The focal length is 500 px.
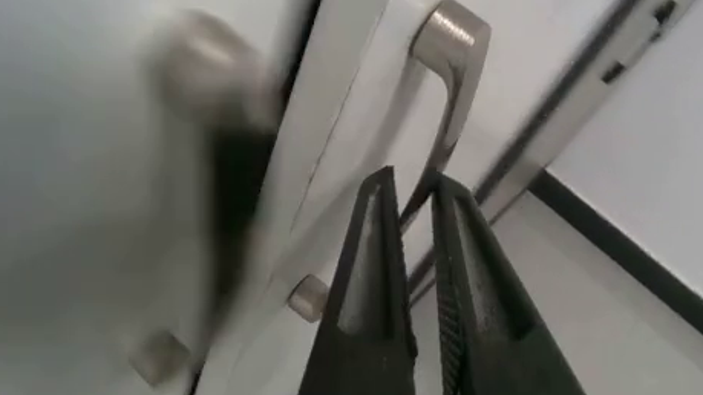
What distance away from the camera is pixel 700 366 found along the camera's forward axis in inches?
37.55

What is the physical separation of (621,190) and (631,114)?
16.4cm

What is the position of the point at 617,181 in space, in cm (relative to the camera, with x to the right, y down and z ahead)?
(55.9, -3.4, 101.6)

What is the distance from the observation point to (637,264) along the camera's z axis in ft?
3.420

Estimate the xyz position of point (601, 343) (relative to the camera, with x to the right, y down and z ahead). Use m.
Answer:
(0.490, 0.288, 0.945)

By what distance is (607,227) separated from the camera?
1043mm

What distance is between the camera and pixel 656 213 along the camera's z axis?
99.8cm

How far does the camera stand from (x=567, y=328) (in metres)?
0.949

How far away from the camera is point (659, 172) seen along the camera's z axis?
3.166 feet

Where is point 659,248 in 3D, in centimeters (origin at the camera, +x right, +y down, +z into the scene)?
(65.4, 10.9, 101.9)

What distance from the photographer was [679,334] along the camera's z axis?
3.283ft

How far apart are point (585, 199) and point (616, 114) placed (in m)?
0.192

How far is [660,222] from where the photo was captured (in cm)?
100.0

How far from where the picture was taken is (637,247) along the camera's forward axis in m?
1.044
